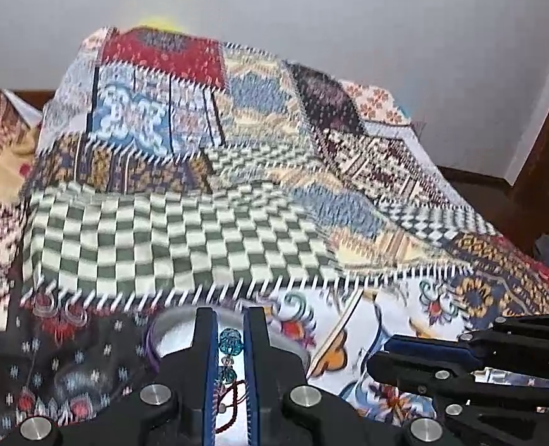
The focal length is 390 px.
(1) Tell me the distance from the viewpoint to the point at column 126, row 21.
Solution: 4.0 ft, roughly.
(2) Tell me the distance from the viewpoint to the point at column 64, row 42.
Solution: 4.0 ft, roughly.
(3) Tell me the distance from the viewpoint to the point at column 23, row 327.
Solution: 0.7 ft, roughly.
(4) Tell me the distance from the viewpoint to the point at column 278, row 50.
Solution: 4.8 ft, roughly.
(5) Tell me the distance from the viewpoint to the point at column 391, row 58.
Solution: 5.1 ft, roughly.
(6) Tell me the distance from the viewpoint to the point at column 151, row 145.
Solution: 1.7 ft, roughly.
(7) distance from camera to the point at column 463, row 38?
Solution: 5.0 ft from the camera.
